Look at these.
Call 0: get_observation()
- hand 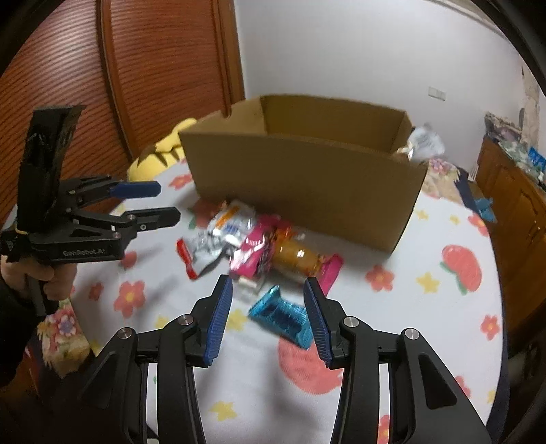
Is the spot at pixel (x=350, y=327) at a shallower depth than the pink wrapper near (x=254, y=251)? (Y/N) Y
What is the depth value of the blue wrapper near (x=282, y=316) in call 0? 17.8 centimeters
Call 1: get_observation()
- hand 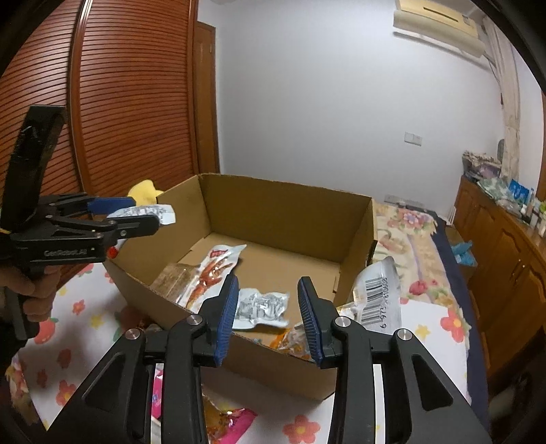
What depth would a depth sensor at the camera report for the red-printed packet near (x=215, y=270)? 30.3 centimeters
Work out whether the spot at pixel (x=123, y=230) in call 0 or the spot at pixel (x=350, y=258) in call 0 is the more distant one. The spot at pixel (x=350, y=258) in call 0
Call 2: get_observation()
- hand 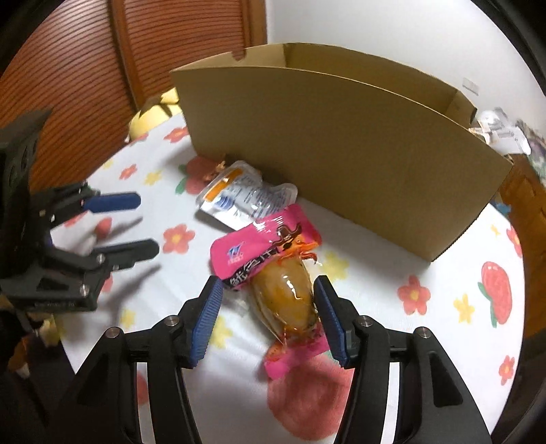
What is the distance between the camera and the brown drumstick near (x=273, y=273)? 12.0 centimeters
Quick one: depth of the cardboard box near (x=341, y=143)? 12.9 centimeters
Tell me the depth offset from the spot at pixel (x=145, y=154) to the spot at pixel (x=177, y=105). 26.1 centimeters
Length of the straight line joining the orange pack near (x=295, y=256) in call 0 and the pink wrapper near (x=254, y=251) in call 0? 5.3 centimeters
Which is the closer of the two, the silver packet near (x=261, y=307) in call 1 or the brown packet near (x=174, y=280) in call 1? The silver packet
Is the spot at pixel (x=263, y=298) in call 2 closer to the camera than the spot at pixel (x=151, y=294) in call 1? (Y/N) Y
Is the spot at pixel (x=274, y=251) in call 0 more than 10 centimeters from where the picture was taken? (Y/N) Y
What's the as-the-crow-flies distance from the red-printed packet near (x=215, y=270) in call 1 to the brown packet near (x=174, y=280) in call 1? 6.8 centimeters
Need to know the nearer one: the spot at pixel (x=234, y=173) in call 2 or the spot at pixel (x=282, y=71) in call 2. The spot at pixel (x=282, y=71) in call 2
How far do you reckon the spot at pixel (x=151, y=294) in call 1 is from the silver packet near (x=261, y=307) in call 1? 14.1 centimeters
